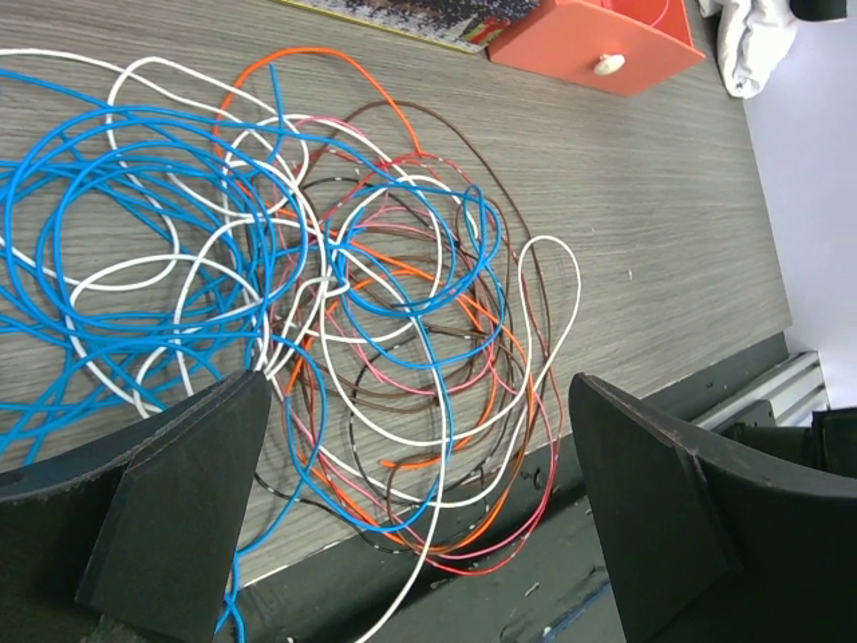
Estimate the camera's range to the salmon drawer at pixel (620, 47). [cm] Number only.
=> 36.5
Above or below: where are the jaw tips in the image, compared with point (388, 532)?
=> above
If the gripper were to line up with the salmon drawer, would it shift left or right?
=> right
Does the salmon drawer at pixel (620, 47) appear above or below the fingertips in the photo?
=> above
